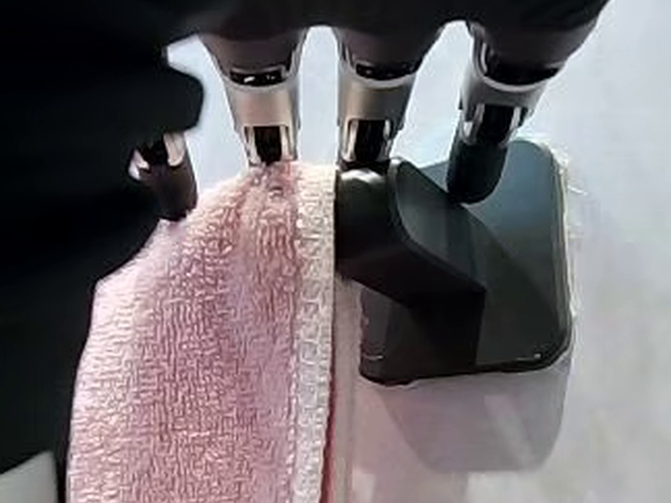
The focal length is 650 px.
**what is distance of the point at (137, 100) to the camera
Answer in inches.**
About 2.5 in.

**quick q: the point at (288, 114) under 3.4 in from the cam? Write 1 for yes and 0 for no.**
0

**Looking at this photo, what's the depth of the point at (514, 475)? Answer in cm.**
About 20.5 cm.

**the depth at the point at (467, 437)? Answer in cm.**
About 21.7 cm.

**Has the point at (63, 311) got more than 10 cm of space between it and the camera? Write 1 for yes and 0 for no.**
0

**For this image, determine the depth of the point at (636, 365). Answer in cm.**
About 20.1 cm.

